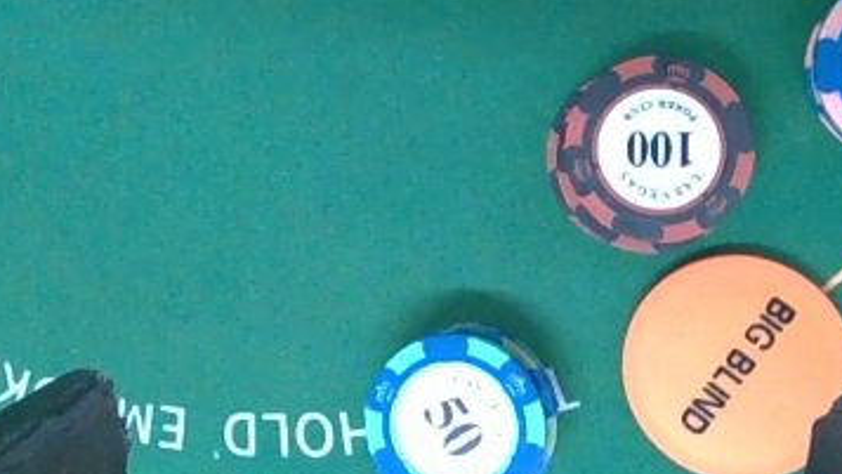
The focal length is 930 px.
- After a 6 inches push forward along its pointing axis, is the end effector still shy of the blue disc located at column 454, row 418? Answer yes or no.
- No
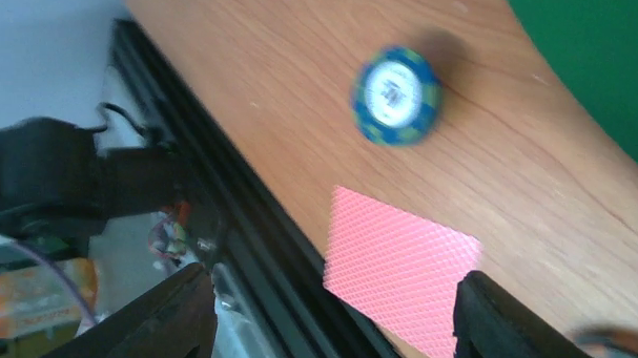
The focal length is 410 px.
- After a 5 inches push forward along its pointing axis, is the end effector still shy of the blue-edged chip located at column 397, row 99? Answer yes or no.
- No
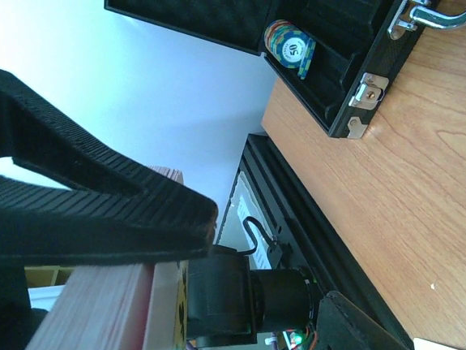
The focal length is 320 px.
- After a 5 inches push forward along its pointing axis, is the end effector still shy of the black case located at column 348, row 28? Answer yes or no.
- Yes
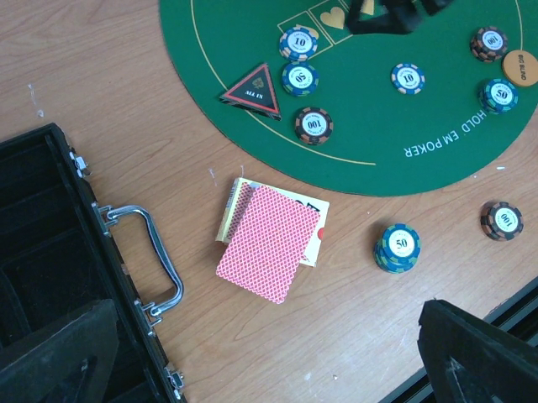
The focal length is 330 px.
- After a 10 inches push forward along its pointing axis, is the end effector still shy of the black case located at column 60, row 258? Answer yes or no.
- No
